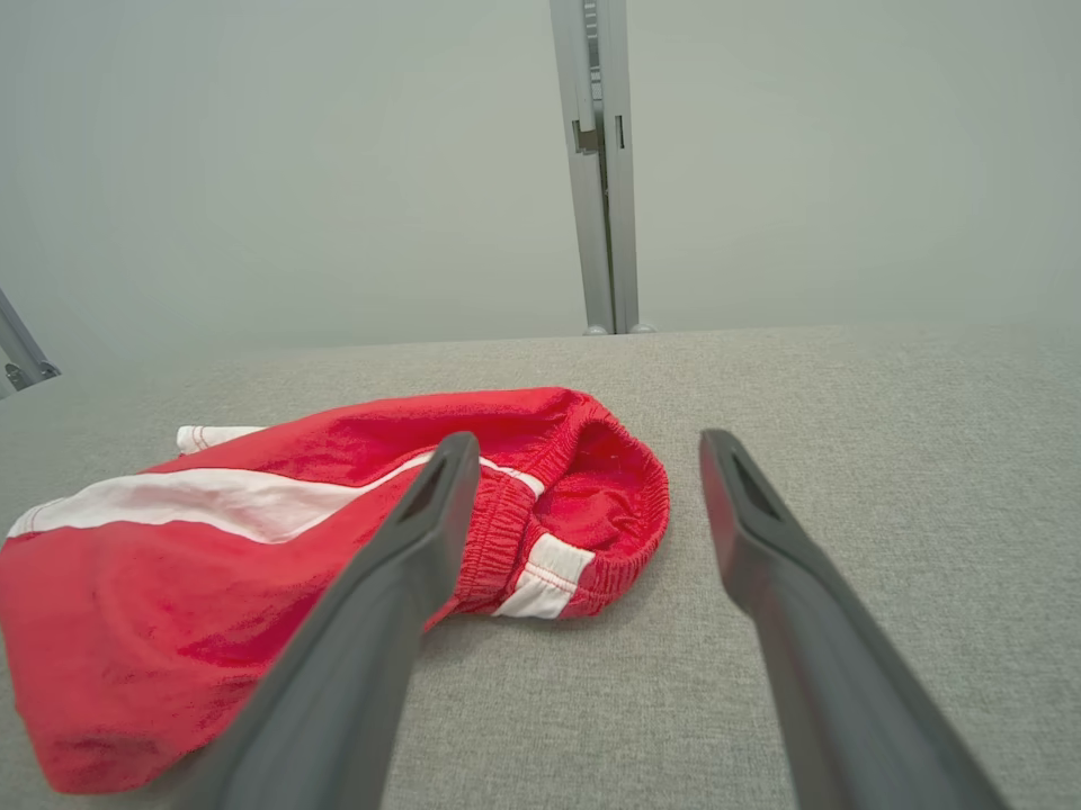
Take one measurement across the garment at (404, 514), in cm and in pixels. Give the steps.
Physical size ≈ 26.8 cm
Opposite edges: (9, 664), (627, 431)
Apparent size = √((627 - 9)² + (664 - 431)²) = 660 px
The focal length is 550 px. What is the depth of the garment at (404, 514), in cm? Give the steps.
Distance = focal length · physical size / apparent size = 550 · 26.8 / 660 = 22.3 cm
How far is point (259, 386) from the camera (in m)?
0.457
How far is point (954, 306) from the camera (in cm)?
69.3
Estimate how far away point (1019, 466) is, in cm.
28.2
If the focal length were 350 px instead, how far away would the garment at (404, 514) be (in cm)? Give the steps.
Distance = focal length · physical size / apparent size = 350 · 26.8 / 660 = 14.2 cm
